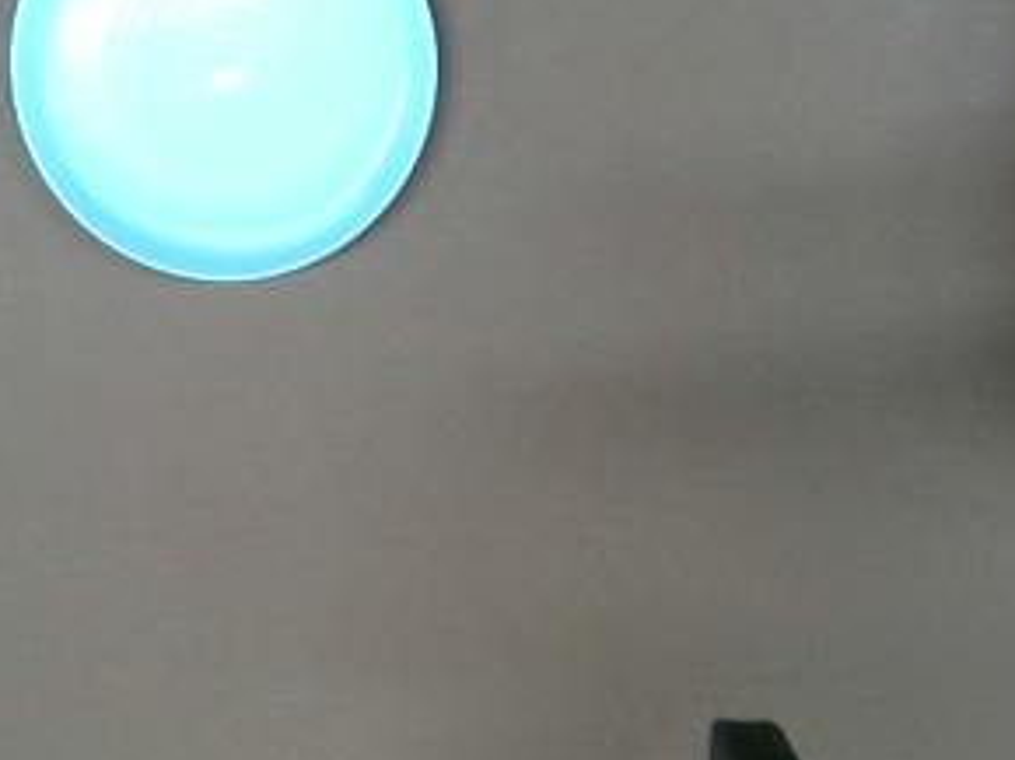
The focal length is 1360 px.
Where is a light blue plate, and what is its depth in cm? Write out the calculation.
Pixel: (222, 43)
Opposite edges: (12, 64), (435, 64)
Size in the image = 435 - 12 = 423 px
Physical size: about 18.6 cm
Depth = focal length * physical size / size in the image = 1360 * 18.6 / 423 = 59.8 cm
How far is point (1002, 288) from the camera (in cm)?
61.6
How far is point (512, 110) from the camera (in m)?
0.608
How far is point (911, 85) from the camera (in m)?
0.604
